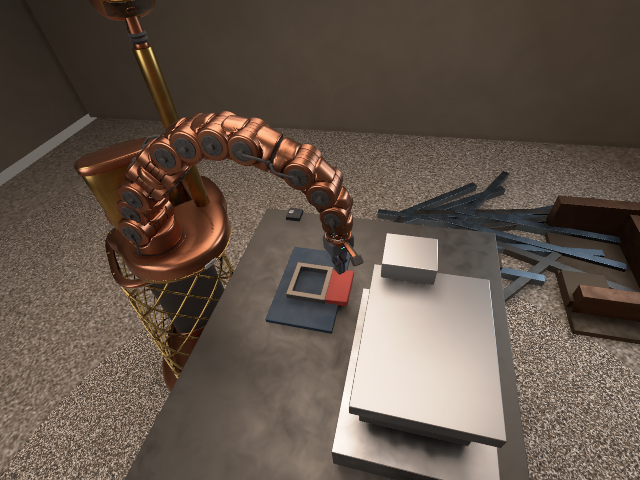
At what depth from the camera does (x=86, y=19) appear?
335.5 cm

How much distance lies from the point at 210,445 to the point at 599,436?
165.3cm

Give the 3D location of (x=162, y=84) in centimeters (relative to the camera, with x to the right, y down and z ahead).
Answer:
(-43.4, -42.8, 97.7)

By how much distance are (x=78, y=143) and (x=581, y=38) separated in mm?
4612

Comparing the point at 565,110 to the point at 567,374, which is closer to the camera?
the point at 567,374

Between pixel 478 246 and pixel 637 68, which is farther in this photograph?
pixel 637 68

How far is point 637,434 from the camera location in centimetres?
151.7

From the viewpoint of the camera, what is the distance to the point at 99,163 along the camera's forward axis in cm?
109.7

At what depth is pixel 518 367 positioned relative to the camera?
69.06 inches

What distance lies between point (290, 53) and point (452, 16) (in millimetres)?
1339

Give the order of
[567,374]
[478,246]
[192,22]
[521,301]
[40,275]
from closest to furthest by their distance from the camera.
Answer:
1. [478,246]
2. [567,374]
3. [521,301]
4. [40,275]
5. [192,22]

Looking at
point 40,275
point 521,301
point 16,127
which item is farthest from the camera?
point 16,127

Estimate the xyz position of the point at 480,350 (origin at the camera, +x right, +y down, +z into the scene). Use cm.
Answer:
(31.0, 21.3, 68.4)

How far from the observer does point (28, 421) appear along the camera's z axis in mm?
1731

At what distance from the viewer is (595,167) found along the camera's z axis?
2848 millimetres

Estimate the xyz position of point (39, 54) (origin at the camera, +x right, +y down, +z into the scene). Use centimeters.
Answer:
(-287.8, -190.3, 364.0)

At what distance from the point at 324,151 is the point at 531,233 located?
5.997 ft

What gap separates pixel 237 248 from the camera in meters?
2.475

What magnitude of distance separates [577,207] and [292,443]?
225.8 cm

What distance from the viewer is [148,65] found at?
0.932 metres

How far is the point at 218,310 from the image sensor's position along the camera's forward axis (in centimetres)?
108.8

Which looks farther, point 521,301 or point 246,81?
point 246,81

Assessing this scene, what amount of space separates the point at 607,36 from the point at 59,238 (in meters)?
4.265
